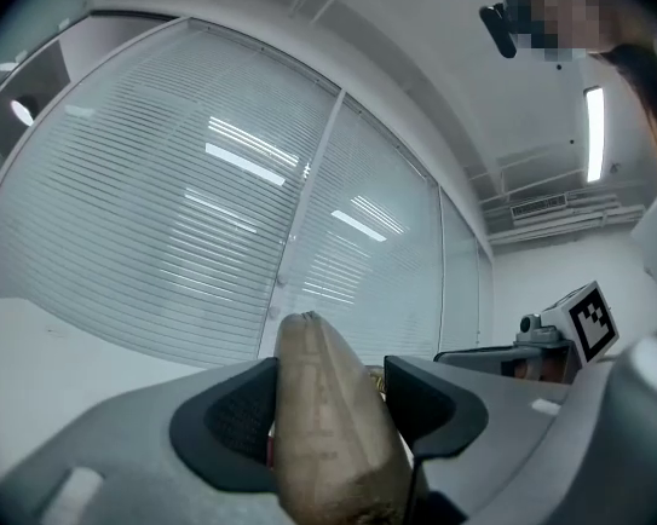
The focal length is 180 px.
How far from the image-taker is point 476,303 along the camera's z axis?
1712 millimetres

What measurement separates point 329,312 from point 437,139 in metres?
2.441

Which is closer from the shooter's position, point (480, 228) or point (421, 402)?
point (421, 402)

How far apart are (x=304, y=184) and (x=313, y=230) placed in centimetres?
18.1

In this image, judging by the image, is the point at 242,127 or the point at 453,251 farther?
the point at 453,251

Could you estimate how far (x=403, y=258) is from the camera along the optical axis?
966mm

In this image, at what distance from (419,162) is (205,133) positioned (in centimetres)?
147.3

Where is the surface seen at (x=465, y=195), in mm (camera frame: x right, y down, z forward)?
(1841, -929, 2060)

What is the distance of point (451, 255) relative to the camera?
4.604 ft

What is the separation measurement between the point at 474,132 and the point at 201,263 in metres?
3.111

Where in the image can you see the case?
[330,434]

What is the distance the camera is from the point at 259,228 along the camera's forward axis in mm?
560

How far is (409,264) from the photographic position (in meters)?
0.992

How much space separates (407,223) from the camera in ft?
3.458

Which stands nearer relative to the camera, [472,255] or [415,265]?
[415,265]

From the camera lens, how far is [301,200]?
635mm

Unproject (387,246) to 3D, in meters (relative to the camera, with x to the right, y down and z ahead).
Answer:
(0.302, -0.085, 0.907)

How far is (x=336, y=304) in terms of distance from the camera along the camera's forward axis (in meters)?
0.673
